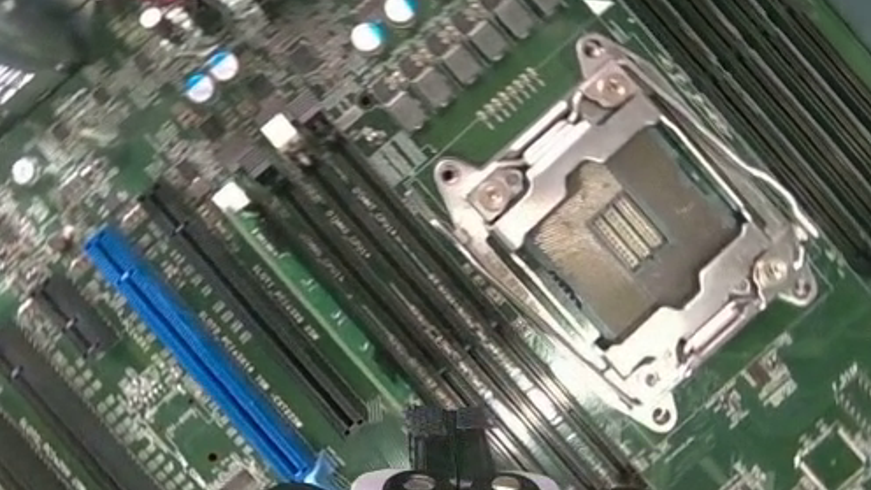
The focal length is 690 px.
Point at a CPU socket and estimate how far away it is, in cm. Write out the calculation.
Pixel: (619, 218)
Opposite edges: (534, 124), (731, 335)
Apparent size = sqrt((731 - 534)^2 + (335 - 124)^2) = 289 px
True size: about 8.3 cm
Depth = focal length * true size / apparent size = 690 * 8.3 / 289 = 19.8 cm
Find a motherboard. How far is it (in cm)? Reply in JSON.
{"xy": [475, 118], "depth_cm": 20.5}
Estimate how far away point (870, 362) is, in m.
0.20
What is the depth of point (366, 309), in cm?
20.3
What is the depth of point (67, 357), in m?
0.20
